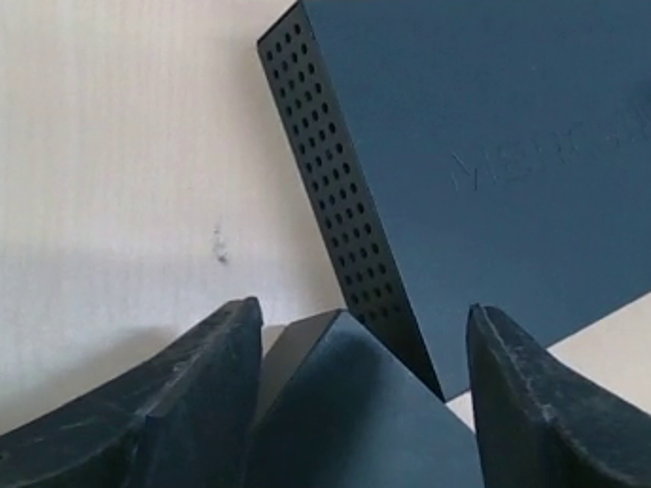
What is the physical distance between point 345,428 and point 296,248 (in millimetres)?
49

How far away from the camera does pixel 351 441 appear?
0.143 m

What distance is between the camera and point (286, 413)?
13.9cm

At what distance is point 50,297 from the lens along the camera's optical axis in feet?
0.480

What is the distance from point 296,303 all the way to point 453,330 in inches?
1.44

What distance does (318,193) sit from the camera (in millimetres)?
179

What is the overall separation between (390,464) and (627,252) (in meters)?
0.104

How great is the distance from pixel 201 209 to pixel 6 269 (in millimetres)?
41

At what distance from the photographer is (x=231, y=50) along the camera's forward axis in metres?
0.177

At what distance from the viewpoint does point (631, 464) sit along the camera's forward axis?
0.068 metres

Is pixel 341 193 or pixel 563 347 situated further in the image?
pixel 563 347

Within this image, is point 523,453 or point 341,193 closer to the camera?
point 523,453

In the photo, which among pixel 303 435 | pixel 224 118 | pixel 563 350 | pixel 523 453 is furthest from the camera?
pixel 563 350

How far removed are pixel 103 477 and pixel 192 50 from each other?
119 millimetres

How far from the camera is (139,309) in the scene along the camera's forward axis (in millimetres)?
154

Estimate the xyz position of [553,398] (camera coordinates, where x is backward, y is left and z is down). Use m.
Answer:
(-0.091, -0.029, 0.019)

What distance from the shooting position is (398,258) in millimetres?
164

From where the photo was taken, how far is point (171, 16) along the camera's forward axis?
17.0cm

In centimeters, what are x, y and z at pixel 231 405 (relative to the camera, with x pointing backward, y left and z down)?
(-12.4, 1.5, 2.7)

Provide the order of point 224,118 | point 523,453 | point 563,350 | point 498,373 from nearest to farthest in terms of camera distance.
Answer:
1. point 523,453
2. point 498,373
3. point 224,118
4. point 563,350

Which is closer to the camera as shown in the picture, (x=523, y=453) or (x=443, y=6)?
(x=523, y=453)

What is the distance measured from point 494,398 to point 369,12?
10.2 centimetres

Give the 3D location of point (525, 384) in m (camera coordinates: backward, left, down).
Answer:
(-0.098, -0.027, 0.019)
